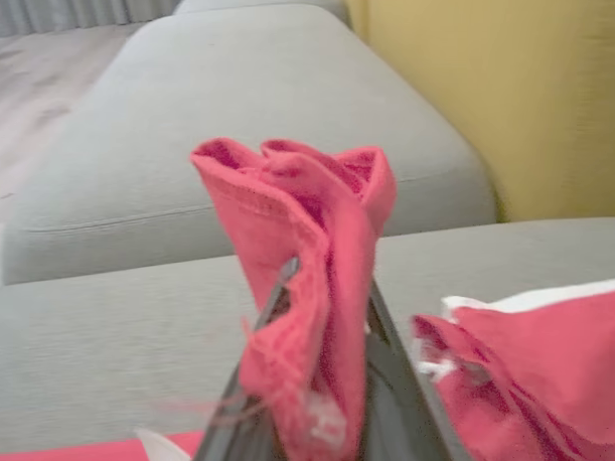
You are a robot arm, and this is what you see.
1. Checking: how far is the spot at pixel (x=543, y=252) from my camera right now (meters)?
0.356 m
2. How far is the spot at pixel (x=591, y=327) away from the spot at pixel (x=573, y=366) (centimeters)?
3.0 cm
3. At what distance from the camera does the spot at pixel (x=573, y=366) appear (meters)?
0.193 m
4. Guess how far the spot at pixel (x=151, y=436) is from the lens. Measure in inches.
8.9 in
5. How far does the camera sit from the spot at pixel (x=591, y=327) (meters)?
0.214 m
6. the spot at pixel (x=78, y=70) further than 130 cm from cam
yes
